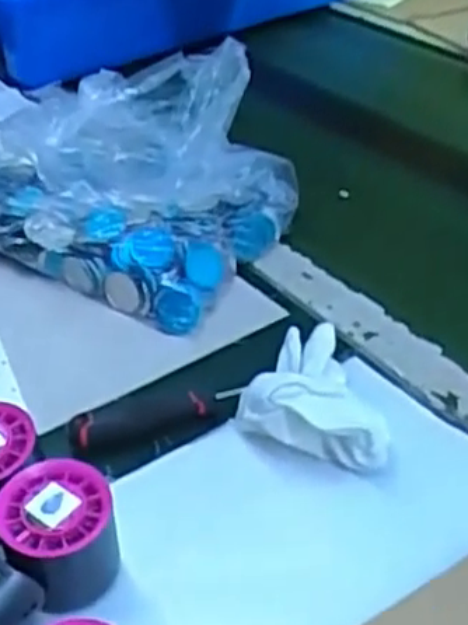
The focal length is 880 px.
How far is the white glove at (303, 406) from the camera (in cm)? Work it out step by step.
Endpoints: (235, 422), (386, 422)
Real size ≈ 8.8 cm
Size in pixels = 386 - 235 = 151 px
Distance from the camera = focal length * real size / size in pixels = 880 * 8.8 / 151 = 51.3 cm
